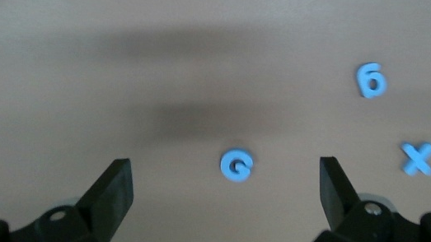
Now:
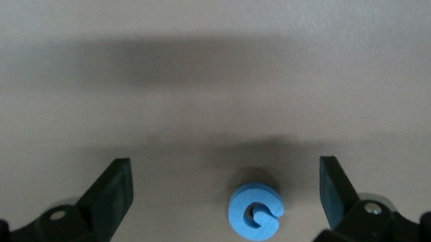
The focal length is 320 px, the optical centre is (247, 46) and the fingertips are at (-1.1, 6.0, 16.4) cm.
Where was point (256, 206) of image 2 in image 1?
[237, 161]
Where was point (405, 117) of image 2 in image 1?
[323, 105]
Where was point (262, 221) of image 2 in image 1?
[240, 170]
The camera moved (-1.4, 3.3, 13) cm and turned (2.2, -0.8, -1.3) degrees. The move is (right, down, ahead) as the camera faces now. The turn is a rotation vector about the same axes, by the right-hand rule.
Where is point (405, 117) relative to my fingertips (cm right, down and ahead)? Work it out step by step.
Same point in image 1: (323, 105)
Lens distortion: small
Without the rotation = (323, 105) rotated by (-2.2, 0.8, 1.3) degrees = (327, 120)
Disparity in x = 327 - 405 = -78 px
Pixels from centre = 327 - 247 = 80 px
Depth = (focal length * move right - pixels from centre * move ahead) / disparity = (320 * (-1.4) - 80 * 13) / (-78) = (-448 - 1040) / (-78) = -1488 / (-78) = 19.1 cm
Right of the camera = (x - centre x) * depth / focal length = (405 - 247) * 19.1 / 320 = 9.4 cm
Down from the camera = (y - centre y) * depth / focal length = (117 - 46) * 19.1 / 320 = 4.2 cm
Offset = (right, down, depth) - fingertips = (9.4, 4.2, 19.1) - (-1.1, 6.0, 16.4) = (10.5, -1.8, 2.7) cm
Is that point where the fingertips would close? no
